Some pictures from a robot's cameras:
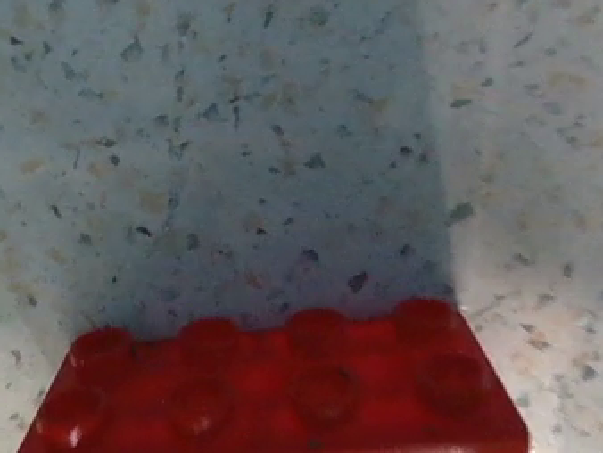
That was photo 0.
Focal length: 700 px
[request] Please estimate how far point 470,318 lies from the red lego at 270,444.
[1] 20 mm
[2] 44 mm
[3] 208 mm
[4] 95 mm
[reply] 2
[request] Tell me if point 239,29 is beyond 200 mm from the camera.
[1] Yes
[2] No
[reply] 2
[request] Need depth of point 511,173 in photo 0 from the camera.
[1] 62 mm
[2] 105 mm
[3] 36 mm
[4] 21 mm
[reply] 2
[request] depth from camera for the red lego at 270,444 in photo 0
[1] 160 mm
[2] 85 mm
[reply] 2
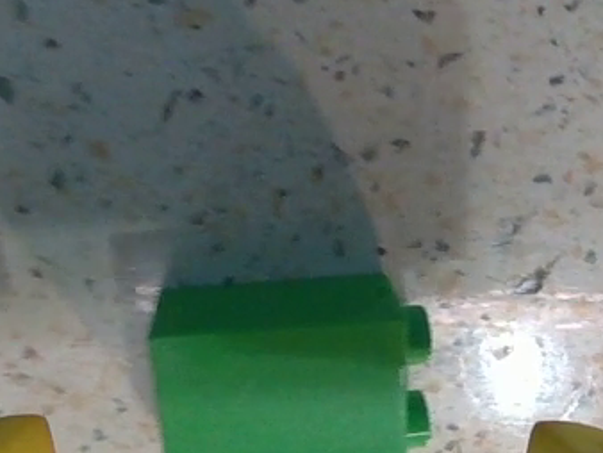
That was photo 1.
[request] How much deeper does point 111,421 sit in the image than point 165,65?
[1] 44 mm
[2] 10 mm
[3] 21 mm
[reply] 3
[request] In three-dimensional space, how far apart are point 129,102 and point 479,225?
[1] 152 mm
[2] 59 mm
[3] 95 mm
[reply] 2
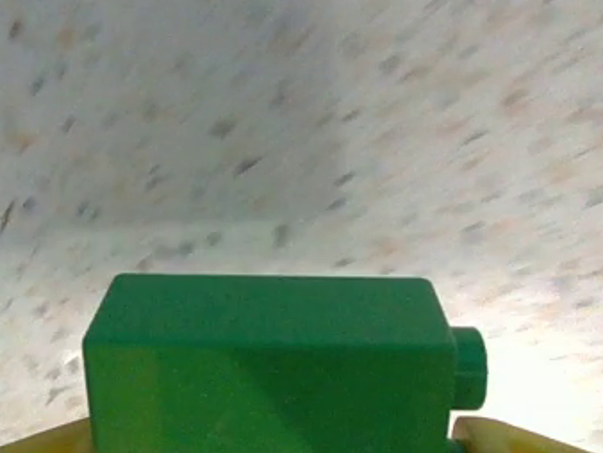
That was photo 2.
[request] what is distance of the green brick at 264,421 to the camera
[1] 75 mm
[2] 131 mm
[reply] 1
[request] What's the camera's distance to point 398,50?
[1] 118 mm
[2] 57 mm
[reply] 1
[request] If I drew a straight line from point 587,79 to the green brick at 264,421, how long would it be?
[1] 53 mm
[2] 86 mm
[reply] 2
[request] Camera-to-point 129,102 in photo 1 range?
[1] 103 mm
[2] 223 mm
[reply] 1
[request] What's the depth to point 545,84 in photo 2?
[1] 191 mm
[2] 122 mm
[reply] 2
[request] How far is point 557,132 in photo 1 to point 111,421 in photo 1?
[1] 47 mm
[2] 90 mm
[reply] 2
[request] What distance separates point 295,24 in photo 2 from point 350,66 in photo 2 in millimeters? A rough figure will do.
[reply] 12 mm
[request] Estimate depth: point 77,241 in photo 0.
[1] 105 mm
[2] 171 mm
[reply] 1
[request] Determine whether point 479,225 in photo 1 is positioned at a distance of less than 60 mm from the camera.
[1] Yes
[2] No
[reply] 2
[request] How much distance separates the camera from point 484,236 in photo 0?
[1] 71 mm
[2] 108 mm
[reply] 2
